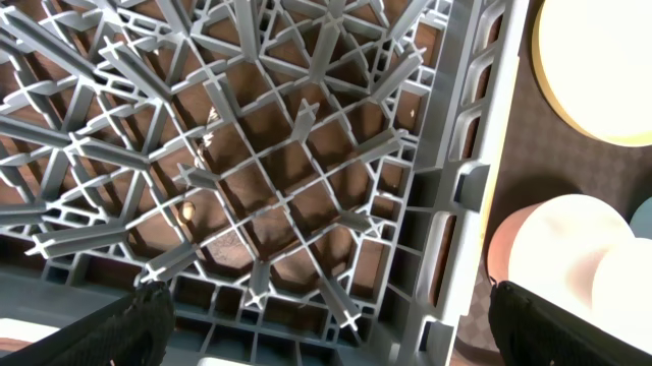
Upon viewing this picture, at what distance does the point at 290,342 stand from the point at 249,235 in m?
0.09

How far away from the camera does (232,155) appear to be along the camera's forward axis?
10.28 inches

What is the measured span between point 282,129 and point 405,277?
15.0 centimetres

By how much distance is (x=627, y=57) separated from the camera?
324 millimetres

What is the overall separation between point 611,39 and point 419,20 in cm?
20.1

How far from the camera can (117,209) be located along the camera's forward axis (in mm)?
246

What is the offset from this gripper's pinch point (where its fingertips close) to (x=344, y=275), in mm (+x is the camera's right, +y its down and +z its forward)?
(14, 38, 165)

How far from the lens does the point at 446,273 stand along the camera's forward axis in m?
0.19

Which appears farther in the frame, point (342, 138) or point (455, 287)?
point (342, 138)

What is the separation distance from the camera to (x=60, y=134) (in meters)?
0.22

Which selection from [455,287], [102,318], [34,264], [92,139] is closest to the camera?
[102,318]

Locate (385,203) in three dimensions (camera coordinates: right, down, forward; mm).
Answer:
(47, 17, 275)

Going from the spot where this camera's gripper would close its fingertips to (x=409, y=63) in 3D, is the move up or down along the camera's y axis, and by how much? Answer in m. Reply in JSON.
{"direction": "up", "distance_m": 0.107}

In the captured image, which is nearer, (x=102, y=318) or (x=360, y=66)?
(x=102, y=318)

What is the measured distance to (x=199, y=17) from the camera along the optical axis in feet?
0.84

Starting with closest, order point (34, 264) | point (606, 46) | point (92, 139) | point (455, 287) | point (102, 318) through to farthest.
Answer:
point (102, 318)
point (455, 287)
point (92, 139)
point (34, 264)
point (606, 46)

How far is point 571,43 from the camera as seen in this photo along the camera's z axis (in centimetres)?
31.1

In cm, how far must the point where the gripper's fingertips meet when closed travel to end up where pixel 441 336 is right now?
13.0

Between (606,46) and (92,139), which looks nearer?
(92,139)

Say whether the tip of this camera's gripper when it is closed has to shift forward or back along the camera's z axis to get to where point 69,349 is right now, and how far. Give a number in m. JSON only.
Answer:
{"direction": "back", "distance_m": 0.037}

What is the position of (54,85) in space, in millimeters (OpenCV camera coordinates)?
(-199, -71, 238)

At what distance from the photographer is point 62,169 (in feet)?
0.78

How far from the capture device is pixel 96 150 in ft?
0.67

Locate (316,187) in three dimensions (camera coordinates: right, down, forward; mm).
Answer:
(-10, 3, 271)

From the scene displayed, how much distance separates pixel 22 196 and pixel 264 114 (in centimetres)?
17.5

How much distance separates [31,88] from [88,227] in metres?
0.11

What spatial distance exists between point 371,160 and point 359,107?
57mm
